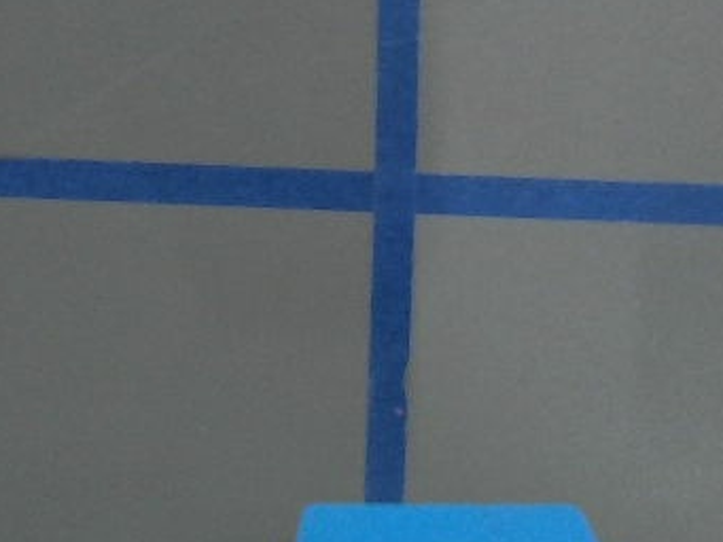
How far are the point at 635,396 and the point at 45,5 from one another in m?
0.170

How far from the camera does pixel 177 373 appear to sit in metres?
0.243

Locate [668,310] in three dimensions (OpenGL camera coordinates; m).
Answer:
(0.074, -0.009, -0.238)

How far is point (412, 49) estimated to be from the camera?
228mm

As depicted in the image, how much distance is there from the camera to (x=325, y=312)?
239mm

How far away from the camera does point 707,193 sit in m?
0.233

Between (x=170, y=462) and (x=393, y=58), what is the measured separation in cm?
11.3

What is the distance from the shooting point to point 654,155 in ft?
0.759

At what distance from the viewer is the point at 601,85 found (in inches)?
9.00

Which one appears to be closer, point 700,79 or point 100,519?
point 700,79

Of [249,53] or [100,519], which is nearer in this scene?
[249,53]

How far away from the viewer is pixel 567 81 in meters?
0.229

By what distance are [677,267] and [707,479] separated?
5.4 centimetres

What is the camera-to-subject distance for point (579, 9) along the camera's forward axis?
0.225 meters

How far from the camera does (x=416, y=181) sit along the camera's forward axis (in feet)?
0.766

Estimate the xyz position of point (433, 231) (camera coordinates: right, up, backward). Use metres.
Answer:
(0.017, 0.010, -0.235)

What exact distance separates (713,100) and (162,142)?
0.131 metres

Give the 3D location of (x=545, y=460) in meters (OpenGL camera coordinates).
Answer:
(0.045, -0.046, -0.245)

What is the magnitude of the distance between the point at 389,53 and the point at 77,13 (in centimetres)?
7.4

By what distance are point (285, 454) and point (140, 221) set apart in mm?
67
